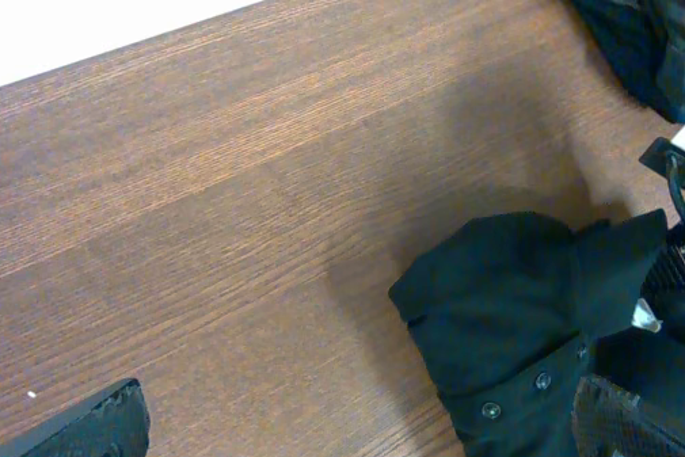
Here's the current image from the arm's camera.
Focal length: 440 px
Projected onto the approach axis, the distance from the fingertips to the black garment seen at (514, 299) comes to 16.6 cm.
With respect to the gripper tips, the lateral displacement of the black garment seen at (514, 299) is 9.7 cm to the right.
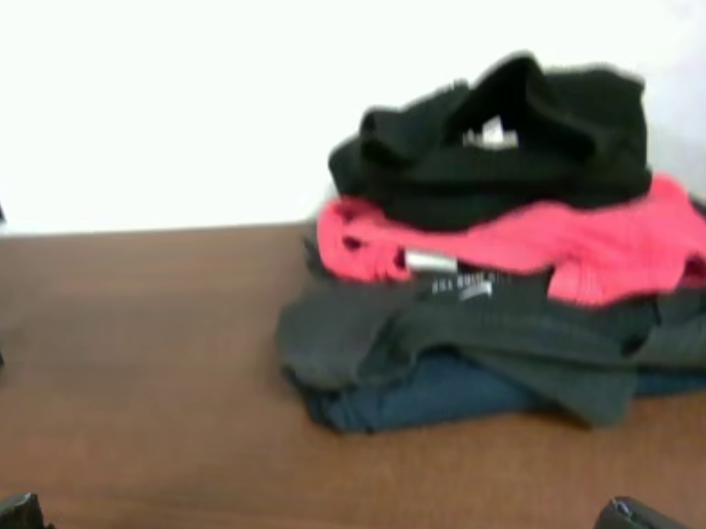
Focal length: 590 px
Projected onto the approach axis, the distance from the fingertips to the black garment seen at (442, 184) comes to 26.5 cm.
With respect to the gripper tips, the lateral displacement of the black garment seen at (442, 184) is 6.9 cm to the right.
